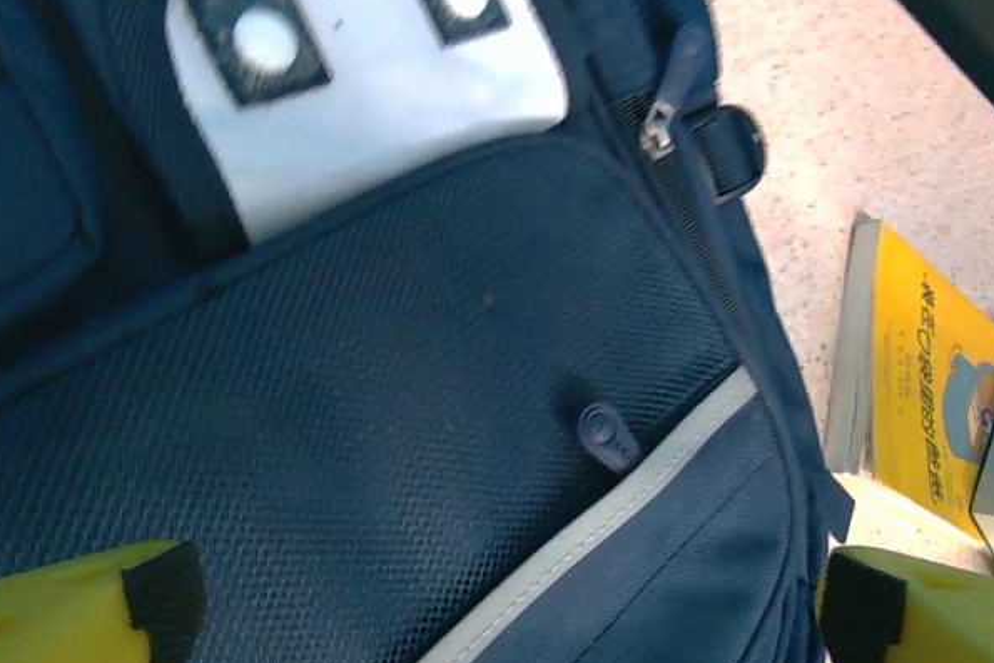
the yellow book seen at (933,423) ahead of fingertips along the tool axis (cm)	23.1
the yellow book seen at (933,423) left/right of gripper	right
